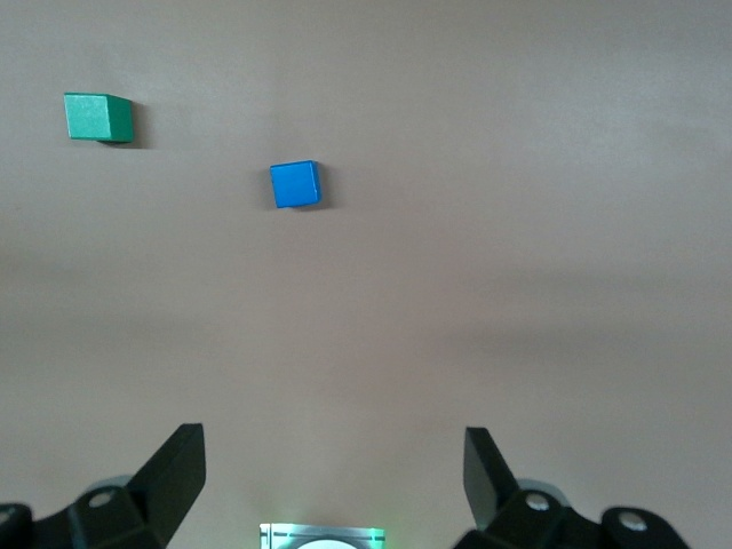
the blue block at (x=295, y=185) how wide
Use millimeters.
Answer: Approx. 56 mm.
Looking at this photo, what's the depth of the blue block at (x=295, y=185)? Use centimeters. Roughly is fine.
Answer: Approx. 51 cm.
